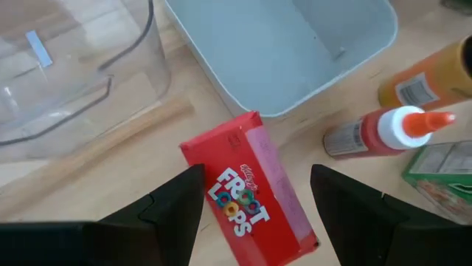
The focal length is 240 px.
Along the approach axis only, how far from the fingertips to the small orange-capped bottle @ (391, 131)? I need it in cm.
Around 4.7 cm.
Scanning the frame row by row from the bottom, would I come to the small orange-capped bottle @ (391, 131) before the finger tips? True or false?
False.
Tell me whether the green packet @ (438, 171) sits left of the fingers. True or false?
False.
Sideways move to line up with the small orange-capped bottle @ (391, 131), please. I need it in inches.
3.4 in right.
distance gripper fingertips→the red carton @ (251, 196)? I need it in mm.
Around 10 mm.
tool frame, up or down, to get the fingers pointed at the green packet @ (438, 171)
Down.
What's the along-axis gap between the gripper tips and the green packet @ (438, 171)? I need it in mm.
Around 86 mm.
